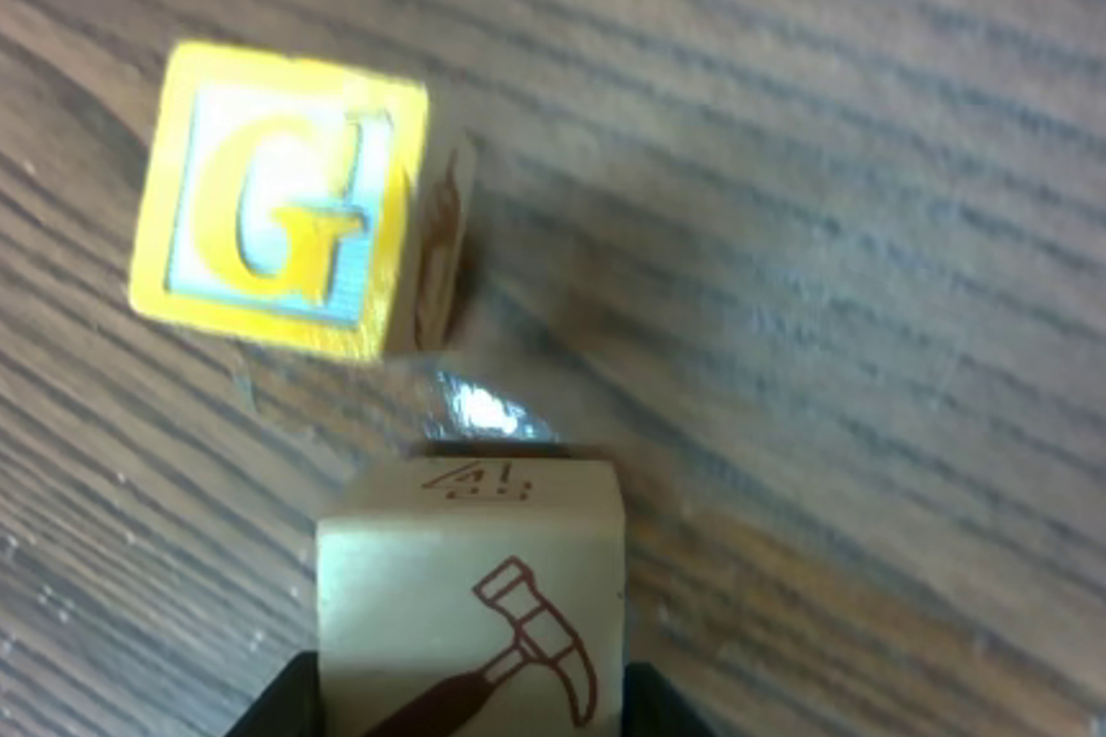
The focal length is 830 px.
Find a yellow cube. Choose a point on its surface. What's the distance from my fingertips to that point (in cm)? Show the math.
Where the fingertips would meet: at (497, 703), depth ≈ 9.5 cm
Yellow cube: at (305, 213), depth ≈ 8.7 cm
Ahead = object depth − fingertip depth = 8.7 − 9.5 = -0.8 cm
Right of the fingertips ≈ -2.0 cm
Down from the fingertips ≈ -5.4 cm
Straight-line distance = √(ahead² + right² + down²) = √((-0.8)² + (-2.0)² + (-5.4)²) = 5.8 cm
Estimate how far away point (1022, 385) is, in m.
0.107
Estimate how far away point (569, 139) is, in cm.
11.3
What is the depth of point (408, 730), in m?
0.083
